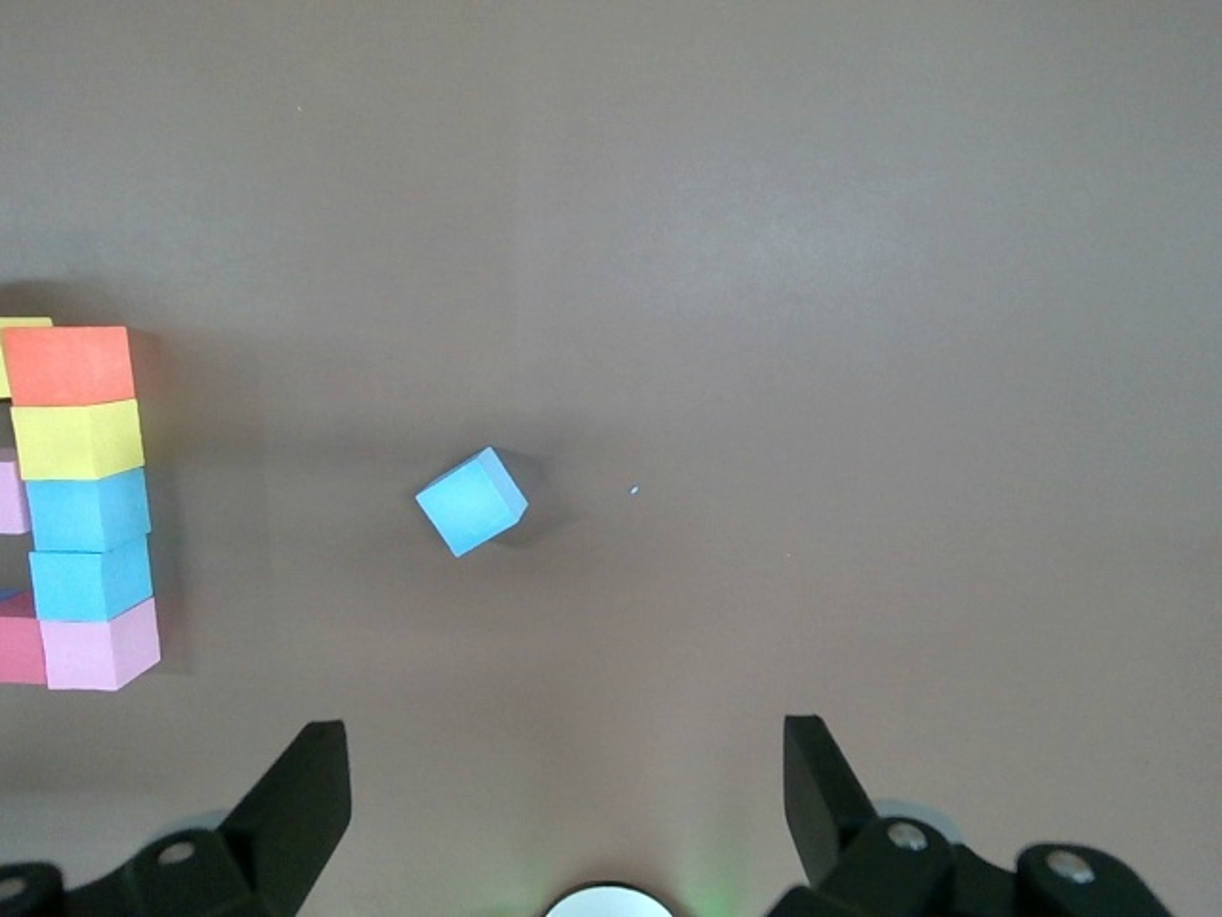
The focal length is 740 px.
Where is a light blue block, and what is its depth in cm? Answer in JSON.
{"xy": [79, 587], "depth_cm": 60.6}
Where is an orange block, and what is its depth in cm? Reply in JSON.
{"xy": [62, 367], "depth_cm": 57.2}
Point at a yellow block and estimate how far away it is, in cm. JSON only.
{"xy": [65, 444], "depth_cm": 58.5}
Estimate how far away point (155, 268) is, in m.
0.62
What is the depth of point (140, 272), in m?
0.62
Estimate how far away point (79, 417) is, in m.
0.58
